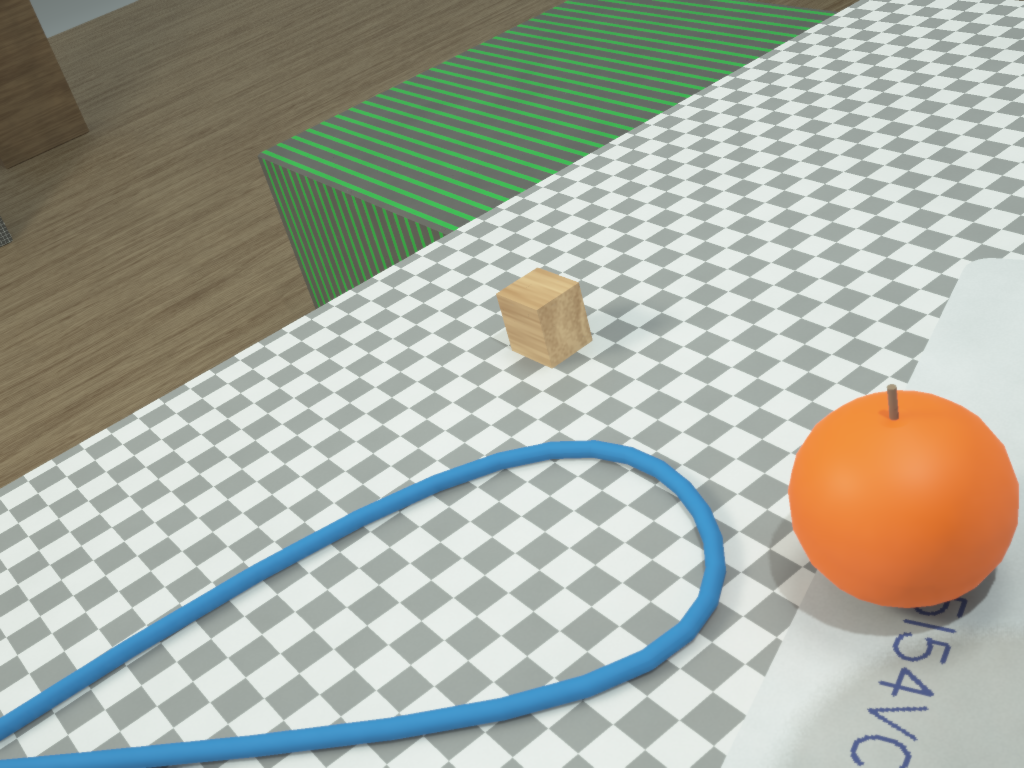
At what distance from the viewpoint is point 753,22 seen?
5.400ft

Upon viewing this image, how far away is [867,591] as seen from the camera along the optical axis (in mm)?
328

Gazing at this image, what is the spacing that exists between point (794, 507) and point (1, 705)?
10.30 inches

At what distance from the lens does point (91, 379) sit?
215.9 cm

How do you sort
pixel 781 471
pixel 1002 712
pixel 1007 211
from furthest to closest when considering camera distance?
pixel 1007 211, pixel 781 471, pixel 1002 712

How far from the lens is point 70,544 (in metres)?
0.468

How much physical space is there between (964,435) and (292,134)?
2.761 m

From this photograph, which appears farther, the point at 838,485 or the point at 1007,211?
the point at 1007,211

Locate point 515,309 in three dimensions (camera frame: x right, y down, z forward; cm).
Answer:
(0.1, -2.9, 48.6)

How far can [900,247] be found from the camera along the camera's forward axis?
50.0cm

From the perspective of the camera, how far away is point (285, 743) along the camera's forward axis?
0.352 metres

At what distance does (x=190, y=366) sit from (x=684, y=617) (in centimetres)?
186.0

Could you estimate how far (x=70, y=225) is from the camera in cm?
279.3

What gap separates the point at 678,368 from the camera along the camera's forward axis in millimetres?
468

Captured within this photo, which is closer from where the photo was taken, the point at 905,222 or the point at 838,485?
the point at 838,485

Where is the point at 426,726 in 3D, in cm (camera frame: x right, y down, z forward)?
(-2.4, 9.6, 34.6)

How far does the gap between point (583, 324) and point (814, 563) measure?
0.177 meters

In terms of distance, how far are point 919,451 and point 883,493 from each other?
1.4cm

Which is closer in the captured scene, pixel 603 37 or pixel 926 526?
pixel 926 526

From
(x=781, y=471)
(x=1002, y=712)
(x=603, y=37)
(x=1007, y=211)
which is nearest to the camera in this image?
(x=1002, y=712)

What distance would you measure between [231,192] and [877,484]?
8.373 ft

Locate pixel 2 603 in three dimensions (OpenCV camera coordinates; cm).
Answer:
(-18.5, 7.9, 44.7)

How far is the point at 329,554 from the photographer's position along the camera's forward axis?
1.397ft
